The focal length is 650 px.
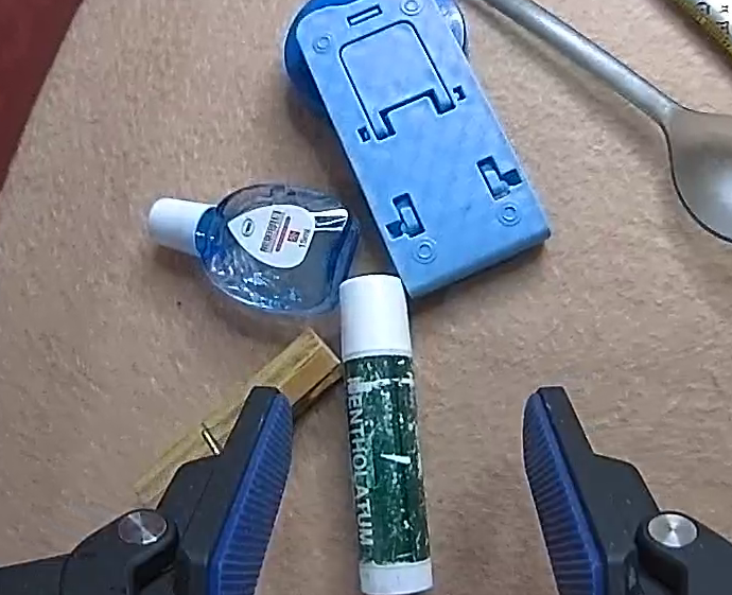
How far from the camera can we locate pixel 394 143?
0.15 m

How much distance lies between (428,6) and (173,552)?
0.14 metres

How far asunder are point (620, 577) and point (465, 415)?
7.5 centimetres

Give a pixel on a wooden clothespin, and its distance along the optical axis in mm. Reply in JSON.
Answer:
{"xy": [293, 368], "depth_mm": 146}

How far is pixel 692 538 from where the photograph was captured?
0.07m

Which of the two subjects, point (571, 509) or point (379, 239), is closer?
point (571, 509)

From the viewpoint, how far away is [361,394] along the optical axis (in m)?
0.14

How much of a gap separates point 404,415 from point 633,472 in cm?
5.6

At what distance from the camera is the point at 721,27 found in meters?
0.15

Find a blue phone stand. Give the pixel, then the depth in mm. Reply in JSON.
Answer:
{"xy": [419, 134], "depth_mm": 150}

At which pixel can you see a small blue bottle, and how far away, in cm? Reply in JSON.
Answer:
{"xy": [264, 246], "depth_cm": 14.9}

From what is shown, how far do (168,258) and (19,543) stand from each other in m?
0.10

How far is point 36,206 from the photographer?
18.8cm

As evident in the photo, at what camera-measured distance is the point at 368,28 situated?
0.15 meters

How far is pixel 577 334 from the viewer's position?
0.479 ft

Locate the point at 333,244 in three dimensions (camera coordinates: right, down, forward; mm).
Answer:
(-7, -12, 148)

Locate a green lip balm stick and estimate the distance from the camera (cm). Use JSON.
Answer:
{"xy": [387, 433], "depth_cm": 13.6}

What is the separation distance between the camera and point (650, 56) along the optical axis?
0.16 m

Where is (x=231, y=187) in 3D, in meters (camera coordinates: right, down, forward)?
(-0.037, -0.030, 0.175)

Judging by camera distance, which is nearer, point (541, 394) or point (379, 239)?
point (541, 394)

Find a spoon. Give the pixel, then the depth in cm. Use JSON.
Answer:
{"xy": [631, 86], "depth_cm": 15.0}
